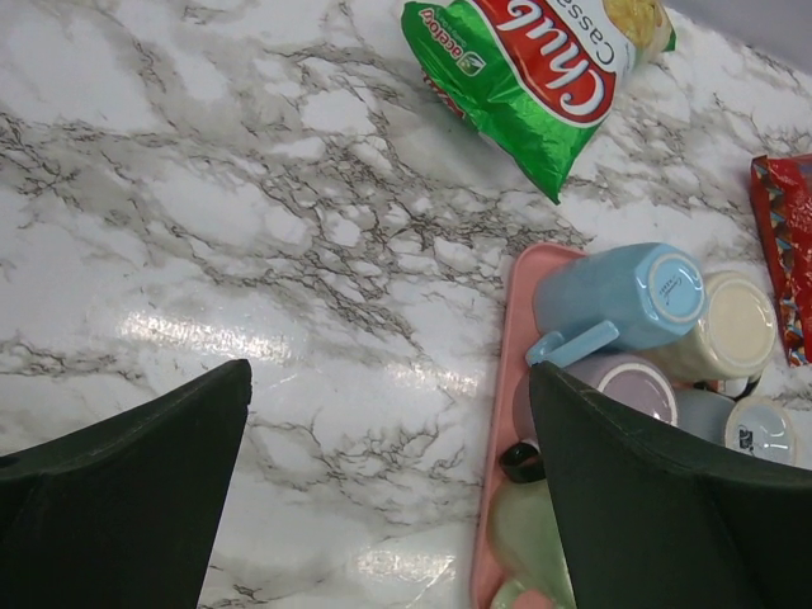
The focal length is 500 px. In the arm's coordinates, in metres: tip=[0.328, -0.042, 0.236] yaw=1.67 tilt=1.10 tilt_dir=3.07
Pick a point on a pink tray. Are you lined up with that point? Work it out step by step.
Pink tray: at (539, 259)
Where the gripper would land if lowered straight down: (305, 395)
Gap right in the picture ≈ 0.191 m
Gap up in the picture ≈ 0.116 m
Picture right, in the arm's axes = (cos(yaw), sin(yaw)) = (cos(1.67), sin(1.67)) = (-0.099, 0.995)
Picture up, in the arm's axes = (-sin(yaw), cos(yaw)) = (-0.995, -0.099)
Move = gap right × picture right + gap up × picture up = 0.191 × (-0.099, 0.995) + 0.116 × (-0.995, -0.099) = (-0.134, 0.179) m
Target = tip + move = (0.328, -0.042) + (-0.134, 0.179) = (0.194, 0.137) m
Length of the move = √((-0.134)² + 0.179²) = 0.224 m
Lined up (within 0.02 m)? 0.224 ≥ 0.02, so no
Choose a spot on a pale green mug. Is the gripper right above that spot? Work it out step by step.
Pale green mug: at (523, 529)
Where the gripper would land if lowered straight down: (305, 395)
Gap right in the picture ≈ 0.142 m
Gap up in the picture ≈ -0.089 m
Picture right, in the arm's axes = (cos(yaw), sin(yaw)) = (cos(1.67), sin(1.67)) = (-0.099, 0.995)
Picture up, in the arm's axes = (-sin(yaw), cos(yaw)) = (-0.995, -0.099)
Move = gap right × picture right + gap up × picture up = 0.142 × (-0.099, 0.995) + (-0.089) × (-0.995, -0.099) = (0.074, 0.150) m
Target = tip + move = (0.328, -0.042) + (0.074, 0.150) = (0.402, 0.108) m
Length of the move = √(0.074² + 0.150²) = 0.167 m
Lined up (within 0.02 m)? 0.167 ≥ 0.02, so no
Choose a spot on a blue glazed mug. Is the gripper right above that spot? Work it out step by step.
Blue glazed mug: at (629, 297)
Where the gripper would land if lowered straight down: (305, 395)
Gap right in the picture ≈ 0.194 m
Gap up in the picture ≈ 0.061 m
Picture right, in the arm's axes = (cos(yaw), sin(yaw)) = (cos(1.67), sin(1.67)) = (-0.099, 0.995)
Picture up, in the arm's axes = (-sin(yaw), cos(yaw)) = (-0.995, -0.099)
Move = gap right × picture right + gap up × picture up = 0.194 × (-0.099, 0.995) + 0.061 × (-0.995, -0.099) = (-0.080, 0.187) m
Target = tip + move = (0.328, -0.042) + (-0.080, 0.187) = (0.248, 0.145) m
Length of the move = √((-0.080)² + 0.187²) = 0.203 m
Lined up (within 0.02 m)? 0.203 ≥ 0.02, so no
